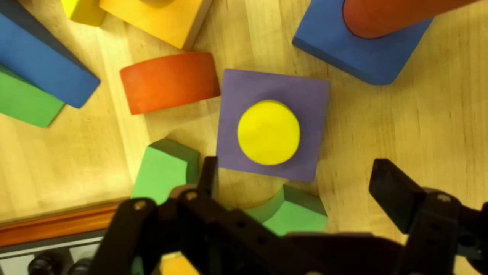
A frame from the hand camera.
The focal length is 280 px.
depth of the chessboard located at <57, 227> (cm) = 27.2
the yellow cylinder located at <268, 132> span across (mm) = 38
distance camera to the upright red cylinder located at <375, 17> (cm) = 14.4
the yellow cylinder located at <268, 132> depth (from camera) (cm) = 16.8
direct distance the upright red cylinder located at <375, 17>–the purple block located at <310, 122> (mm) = 80
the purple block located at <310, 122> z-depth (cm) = 20.2
